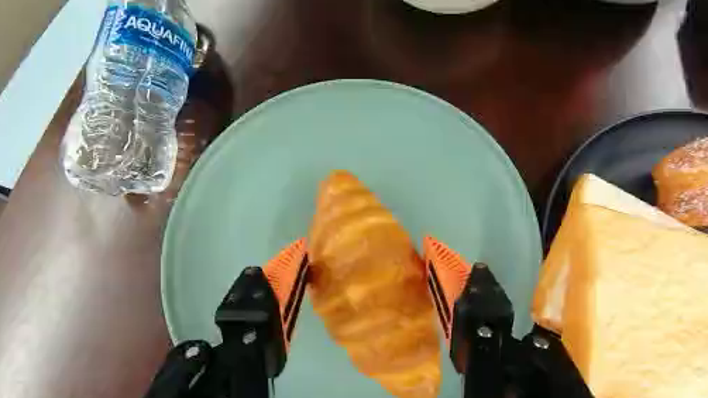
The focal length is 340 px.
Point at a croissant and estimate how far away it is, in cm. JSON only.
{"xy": [373, 291], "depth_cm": 17.5}
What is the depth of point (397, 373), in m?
0.172
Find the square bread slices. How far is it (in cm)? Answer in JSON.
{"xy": [662, 323], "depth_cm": 18.3}
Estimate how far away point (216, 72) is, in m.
0.297
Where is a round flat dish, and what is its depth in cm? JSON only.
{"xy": [600, 153], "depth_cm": 25.9}
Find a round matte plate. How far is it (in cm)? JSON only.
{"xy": [223, 195], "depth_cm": 24.8}
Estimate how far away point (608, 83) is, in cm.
29.3
